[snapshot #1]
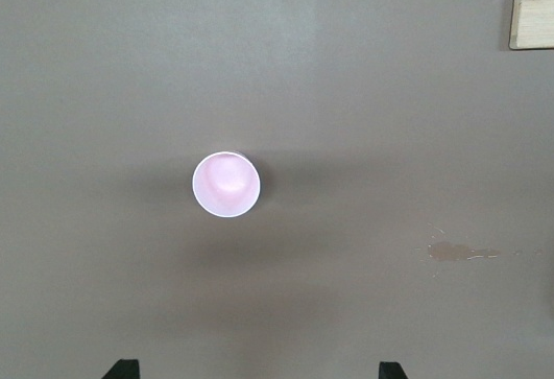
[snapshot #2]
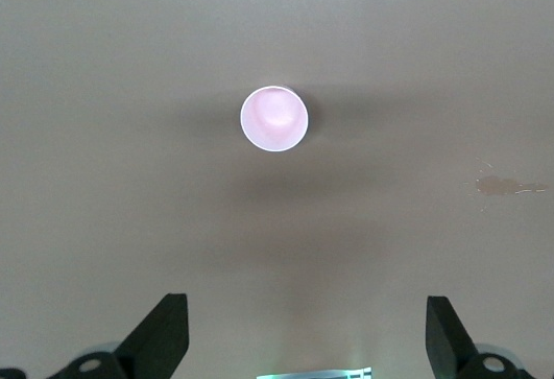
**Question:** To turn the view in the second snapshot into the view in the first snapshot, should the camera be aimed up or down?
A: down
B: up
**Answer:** B

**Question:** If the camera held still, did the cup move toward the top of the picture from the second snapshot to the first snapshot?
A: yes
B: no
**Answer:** B

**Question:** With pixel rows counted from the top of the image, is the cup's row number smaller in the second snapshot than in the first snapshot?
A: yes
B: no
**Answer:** A

